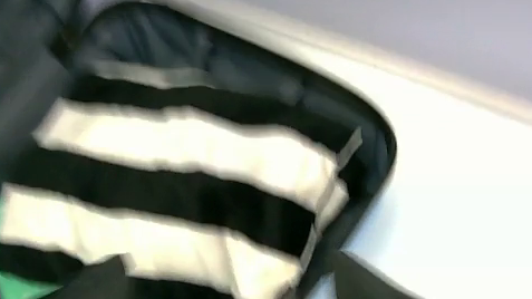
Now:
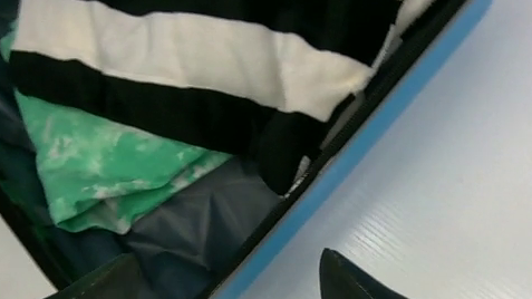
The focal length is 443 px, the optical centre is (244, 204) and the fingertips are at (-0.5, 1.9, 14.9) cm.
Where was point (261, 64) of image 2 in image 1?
[217, 261]
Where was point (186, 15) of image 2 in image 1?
[153, 216]
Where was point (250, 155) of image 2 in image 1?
out of view
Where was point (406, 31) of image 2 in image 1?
[326, 230]
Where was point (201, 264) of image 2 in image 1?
out of view
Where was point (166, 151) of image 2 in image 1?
out of view
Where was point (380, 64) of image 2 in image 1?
[308, 261]
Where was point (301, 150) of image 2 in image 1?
out of view
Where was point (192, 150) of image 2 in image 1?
out of view
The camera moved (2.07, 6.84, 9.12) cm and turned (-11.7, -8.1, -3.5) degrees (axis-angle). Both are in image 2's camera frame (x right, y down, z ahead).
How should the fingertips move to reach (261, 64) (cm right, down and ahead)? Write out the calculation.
In image 1: (217, 261)
Lens distortion: small
Corrected for the turn = (217, 261) rotated by (11.7, 8.1, 3.5) degrees = (279, 170)
Disparity in y = 170 − 64 = 106 px
Pixels from centre = 170 − 204 = -34 px
Depth = (focal length × move down − pixels from centre × move ahead) / disparity = (443 × 6.84 − (-34) × 9.12) / 106 = (3030.12 − (-310.08)) / 106 = 3340.2 / 106 = 31.5 cm
Right of the camera = (x − centre x) × depth / focal length = (261 − 244) × 31.5 / 443 = 1.2 cm
Down from the camera = (y − centre y) × depth / focal length = (64 − 204) × 31.5 / 443 = -10.0 cm
From the fingertips = (right, down, depth) − fingertips = (1.2, -10.0, 31.5) − (-0.5, 1.9, 14.9) = (1.7, -11.9, 16.6) cm
If I closed now, would that point be between the fingertips? no
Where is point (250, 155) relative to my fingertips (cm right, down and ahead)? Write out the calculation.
In image 1: out of view, so can't triangulate
Depth by eye ≈ 36.1 cm
Right of the camera = (x − centre x) × depth / focal length = (250 − 244) × 36.1 / 443 = 0.5 cm
Down from the camera = (y − centre y) × depth / focal length = (155 − 204) × 36.1 / 443 = -4.0 cm
From the fingertips = (right, down, depth) − fingertips = (0.5, -4.0, 36.1) − (-0.5, 1.9, 14.9) = (1.0, -5.9, 21.2) cm
If I closed now, would that point be between the fingertips? no
